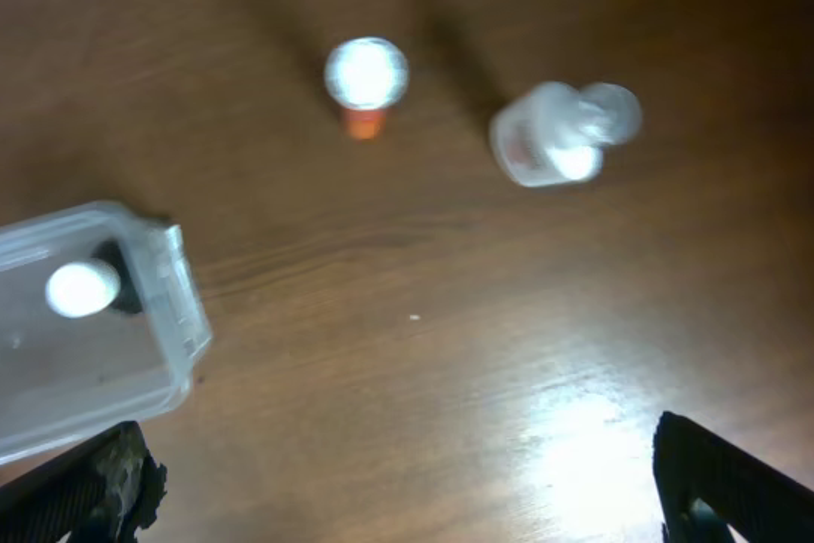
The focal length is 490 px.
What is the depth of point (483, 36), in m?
0.38
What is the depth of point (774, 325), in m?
0.42
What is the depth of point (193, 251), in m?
0.39
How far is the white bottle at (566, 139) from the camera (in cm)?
29.0
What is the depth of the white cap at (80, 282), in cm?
26.8
